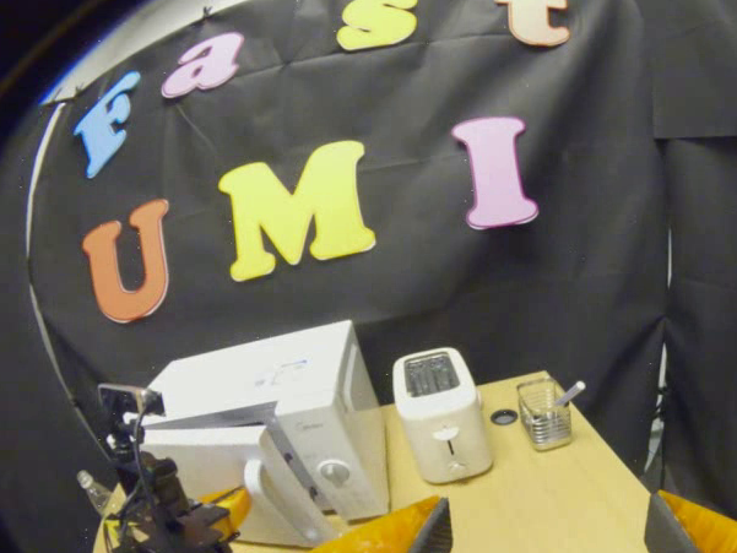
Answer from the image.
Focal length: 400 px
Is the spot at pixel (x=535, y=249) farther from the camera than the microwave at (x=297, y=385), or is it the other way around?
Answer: spot at pixel (x=535, y=249)
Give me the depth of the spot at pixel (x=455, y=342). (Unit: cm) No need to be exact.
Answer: 94
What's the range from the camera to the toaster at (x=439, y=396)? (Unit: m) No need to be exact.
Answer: 0.57
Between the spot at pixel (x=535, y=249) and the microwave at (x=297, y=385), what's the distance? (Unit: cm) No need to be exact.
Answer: 67
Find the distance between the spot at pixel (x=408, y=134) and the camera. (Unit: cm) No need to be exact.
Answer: 90
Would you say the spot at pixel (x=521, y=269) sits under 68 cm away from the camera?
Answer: no
